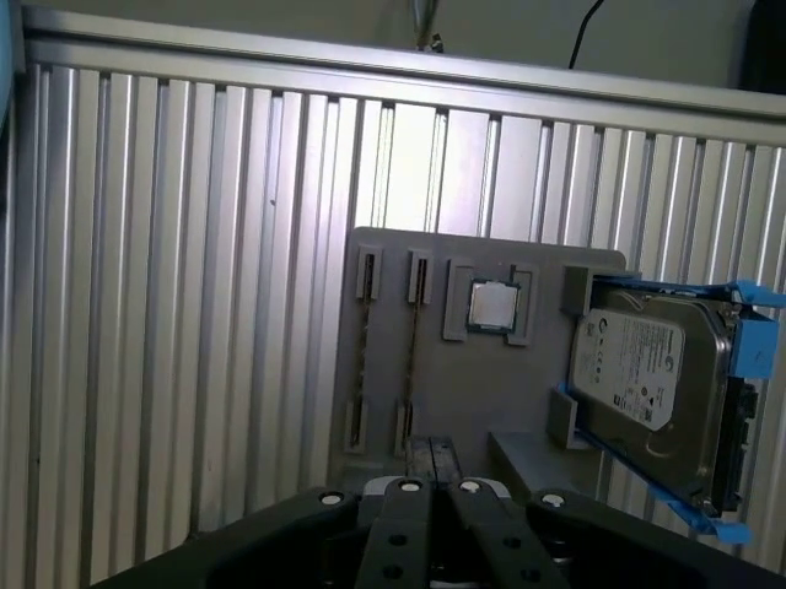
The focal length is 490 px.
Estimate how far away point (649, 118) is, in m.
0.359
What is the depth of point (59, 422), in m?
0.356
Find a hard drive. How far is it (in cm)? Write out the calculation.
Location: (665, 404)
Edges: (646, 478), (680, 292)
Size in the image = sqrt((680 - 646)**2 + (478 - 292)**2) = 189 px
Real size ~ 10.2 cm
Depth = focal length * real size / size in the image = 490 * 10.2 / 189 = 26.4 cm
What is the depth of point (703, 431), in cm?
22.4
